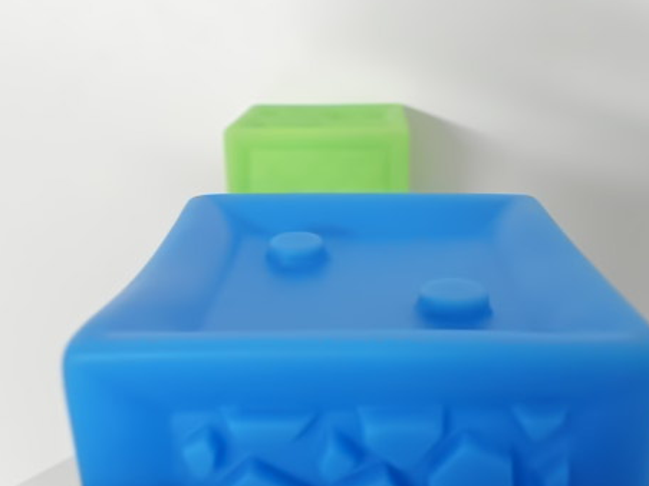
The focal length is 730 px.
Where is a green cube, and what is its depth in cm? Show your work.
Pixel: (351, 148)
Edge pixels: (226, 148), (408, 148)
Span in pixels = 408 - 226 = 182 px
Real span ≈ 5.3 cm
Depth = focal length * real span / span in pixels = 730 * 5.3 / 182 = 21.3 cm
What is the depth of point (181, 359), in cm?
7.0
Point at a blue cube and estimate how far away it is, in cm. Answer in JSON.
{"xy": [325, 370], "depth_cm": 7.1}
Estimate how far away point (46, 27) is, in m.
0.249
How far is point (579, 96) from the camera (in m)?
0.254
